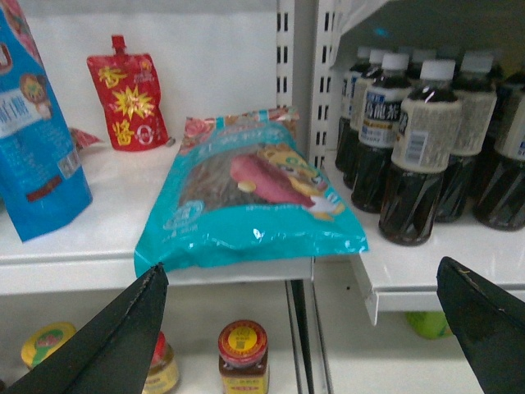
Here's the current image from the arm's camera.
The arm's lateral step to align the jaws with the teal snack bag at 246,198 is twenty-nine millimetres to the left.
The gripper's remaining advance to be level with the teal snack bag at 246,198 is two hundred four millimetres.
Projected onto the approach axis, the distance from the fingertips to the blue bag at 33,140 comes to two hundred forty-one millimetres.
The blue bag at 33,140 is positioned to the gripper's left.
